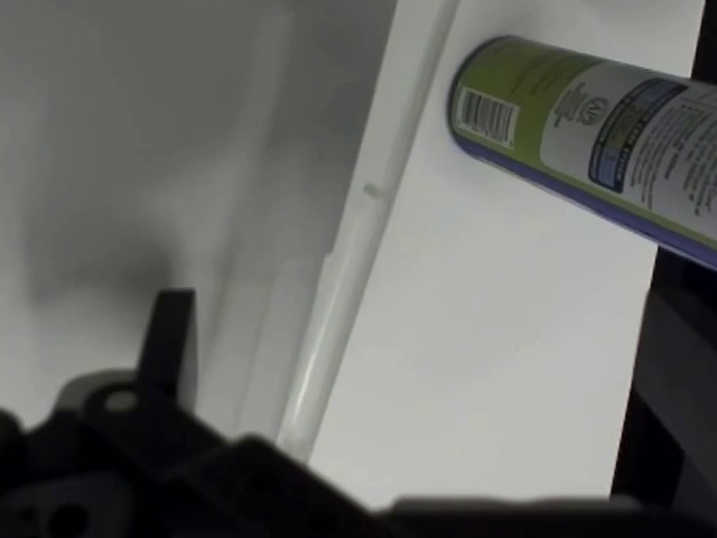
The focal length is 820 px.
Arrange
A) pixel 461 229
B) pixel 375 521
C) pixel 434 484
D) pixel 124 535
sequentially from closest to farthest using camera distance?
pixel 375 521 < pixel 124 535 < pixel 461 229 < pixel 434 484

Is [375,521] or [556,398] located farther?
[556,398]

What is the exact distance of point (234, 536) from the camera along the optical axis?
8.6 centimetres

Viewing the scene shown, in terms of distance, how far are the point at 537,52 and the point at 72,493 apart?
24.8 cm

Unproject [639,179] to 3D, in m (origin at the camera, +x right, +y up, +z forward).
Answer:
(0.082, 0.027, 0.254)

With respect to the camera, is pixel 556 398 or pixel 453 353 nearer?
pixel 453 353

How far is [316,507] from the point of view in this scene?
8.9 centimetres

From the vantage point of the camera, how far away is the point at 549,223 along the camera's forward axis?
38.4 centimetres

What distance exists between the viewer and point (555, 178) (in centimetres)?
28.7

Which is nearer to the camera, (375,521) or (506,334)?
(375,521)

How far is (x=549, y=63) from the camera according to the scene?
11.65 inches

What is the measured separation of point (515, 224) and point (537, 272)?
0.102ft

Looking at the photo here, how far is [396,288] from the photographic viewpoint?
354 millimetres

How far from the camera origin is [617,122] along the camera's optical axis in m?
0.263

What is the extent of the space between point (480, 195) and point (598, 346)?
126 millimetres

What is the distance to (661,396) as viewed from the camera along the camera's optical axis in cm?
15.9

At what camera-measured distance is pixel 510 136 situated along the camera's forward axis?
0.300m

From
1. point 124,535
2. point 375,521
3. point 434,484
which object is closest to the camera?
point 375,521

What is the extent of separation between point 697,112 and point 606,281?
7.14 inches

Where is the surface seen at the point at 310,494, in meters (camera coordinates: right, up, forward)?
(-0.005, -0.024, 0.091)

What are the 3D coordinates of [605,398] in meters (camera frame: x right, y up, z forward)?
(0.128, -0.068, 0.456)

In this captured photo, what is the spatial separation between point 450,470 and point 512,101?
0.654 feet

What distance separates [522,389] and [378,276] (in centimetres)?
11.7
